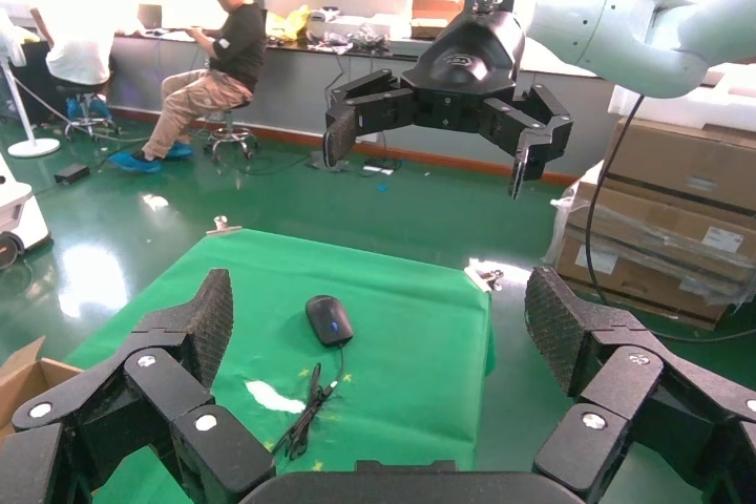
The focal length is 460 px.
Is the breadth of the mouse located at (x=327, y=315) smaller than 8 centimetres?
Yes.
